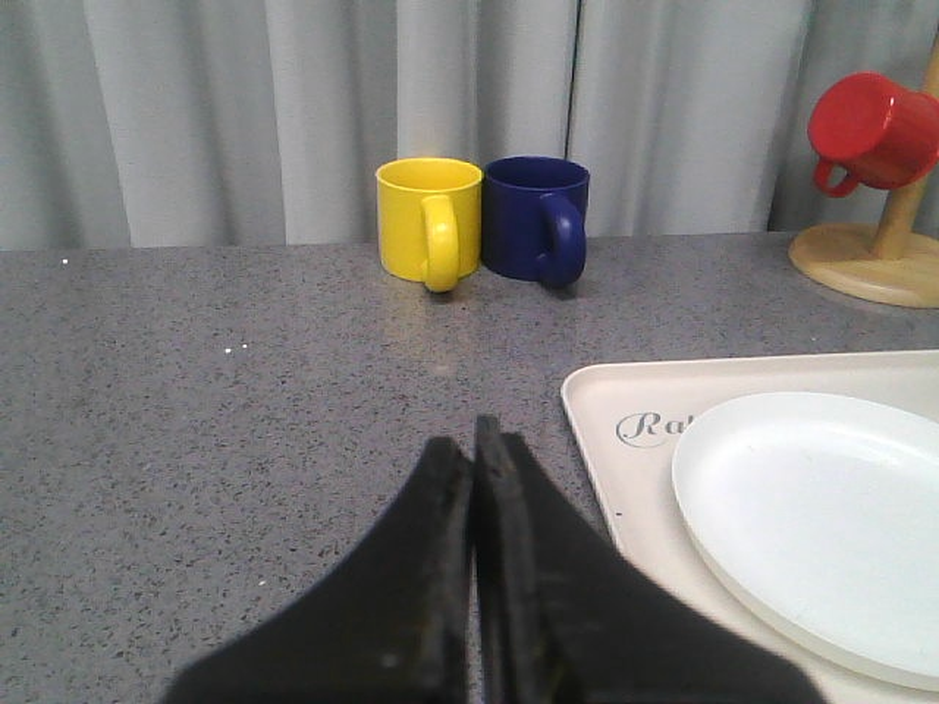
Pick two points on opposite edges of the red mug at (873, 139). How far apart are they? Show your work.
Real size ≈ 8.3 cm
Endpoints: (873, 72), (873, 186)
Size in the image = 186 - 72 = 114 px
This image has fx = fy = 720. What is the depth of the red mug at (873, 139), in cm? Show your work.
Distance from the camera = focal length · real size / size in the image = 720 · 8.3 / 114 = 52.4 cm
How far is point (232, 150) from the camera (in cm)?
64.5
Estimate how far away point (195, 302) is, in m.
0.56
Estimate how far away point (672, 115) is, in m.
0.65
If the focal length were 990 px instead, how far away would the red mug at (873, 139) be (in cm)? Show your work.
Distance from the camera = focal length · real size / size in the image = 990 · 8.3 / 114 = 72.1 cm
